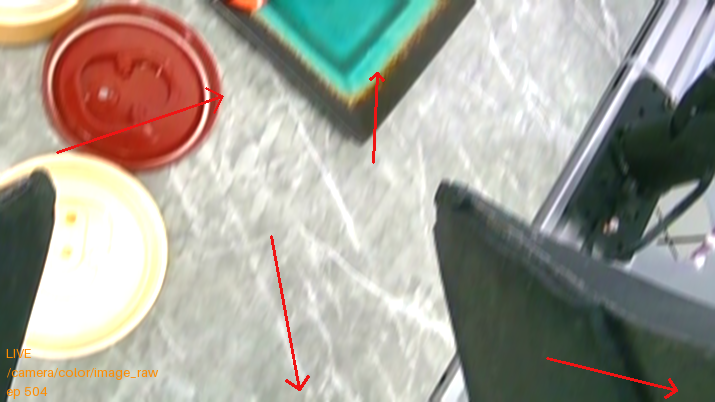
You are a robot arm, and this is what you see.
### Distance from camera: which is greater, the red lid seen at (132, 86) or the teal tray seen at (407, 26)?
the teal tray

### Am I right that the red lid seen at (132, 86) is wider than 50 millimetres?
yes

